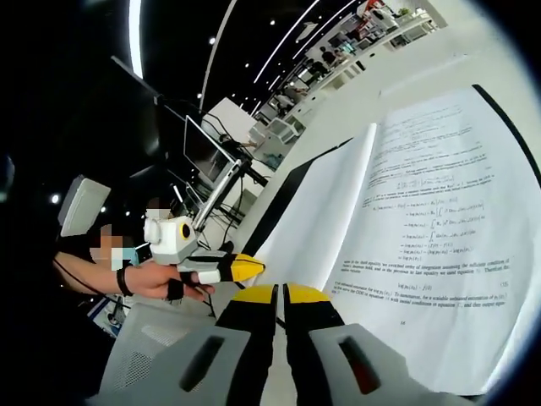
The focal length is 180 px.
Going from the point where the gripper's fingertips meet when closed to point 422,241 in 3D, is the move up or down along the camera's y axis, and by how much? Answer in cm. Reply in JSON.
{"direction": "up", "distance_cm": 3.9}

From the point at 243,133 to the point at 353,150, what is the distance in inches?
176.40

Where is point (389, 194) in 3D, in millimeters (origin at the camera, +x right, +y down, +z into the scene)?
(103, -12, 142)

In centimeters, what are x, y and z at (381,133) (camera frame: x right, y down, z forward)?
(14.6, -10.5, 20.5)

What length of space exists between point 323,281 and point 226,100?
5.400 m

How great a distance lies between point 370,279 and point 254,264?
18.0 cm

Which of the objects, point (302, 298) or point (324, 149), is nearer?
point (302, 298)

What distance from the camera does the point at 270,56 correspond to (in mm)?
3864

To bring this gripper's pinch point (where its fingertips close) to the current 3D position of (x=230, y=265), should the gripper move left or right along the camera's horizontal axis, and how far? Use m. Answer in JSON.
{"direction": "left", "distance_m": 0.073}

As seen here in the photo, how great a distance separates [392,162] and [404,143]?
3.3 cm

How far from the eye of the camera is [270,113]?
4932 mm

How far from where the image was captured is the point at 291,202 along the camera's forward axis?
0.349m

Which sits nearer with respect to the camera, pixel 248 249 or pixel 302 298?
pixel 302 298

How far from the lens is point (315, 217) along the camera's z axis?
0.234m

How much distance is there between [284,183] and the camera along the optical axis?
48.0 cm

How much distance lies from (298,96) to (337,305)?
490.0 cm

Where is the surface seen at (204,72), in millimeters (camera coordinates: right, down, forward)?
(-1473, -2736, 2621)

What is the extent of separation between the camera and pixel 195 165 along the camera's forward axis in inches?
31.10

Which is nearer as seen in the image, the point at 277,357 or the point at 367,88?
the point at 277,357

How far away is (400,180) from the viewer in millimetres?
138

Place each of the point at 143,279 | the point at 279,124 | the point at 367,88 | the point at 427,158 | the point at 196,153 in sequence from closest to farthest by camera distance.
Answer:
the point at 427,158 < the point at 143,279 < the point at 367,88 < the point at 196,153 < the point at 279,124

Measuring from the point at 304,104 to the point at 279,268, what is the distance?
2.787 meters

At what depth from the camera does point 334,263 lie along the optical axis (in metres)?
0.152

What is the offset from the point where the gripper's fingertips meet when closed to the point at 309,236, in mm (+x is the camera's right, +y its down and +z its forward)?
(36, -26, 92)

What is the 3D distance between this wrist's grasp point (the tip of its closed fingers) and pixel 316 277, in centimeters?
4.8

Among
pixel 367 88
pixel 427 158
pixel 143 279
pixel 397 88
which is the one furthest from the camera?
pixel 367 88

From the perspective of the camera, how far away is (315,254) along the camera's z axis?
0.184m
